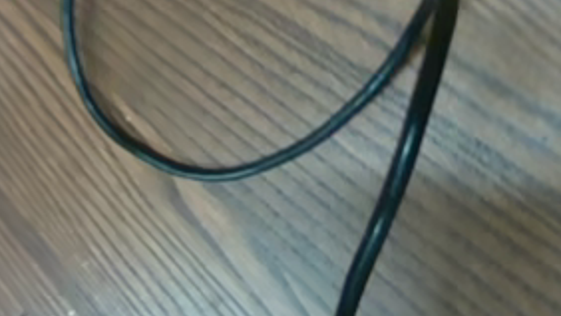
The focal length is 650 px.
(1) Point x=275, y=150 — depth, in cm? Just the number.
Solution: 25.0
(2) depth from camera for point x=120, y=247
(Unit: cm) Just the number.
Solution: 27.8
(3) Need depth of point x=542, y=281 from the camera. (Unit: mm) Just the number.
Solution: 216
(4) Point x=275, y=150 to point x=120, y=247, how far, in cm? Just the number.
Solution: 8.1
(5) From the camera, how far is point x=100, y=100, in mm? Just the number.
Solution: 279
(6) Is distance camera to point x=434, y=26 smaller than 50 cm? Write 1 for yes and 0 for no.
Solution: 1
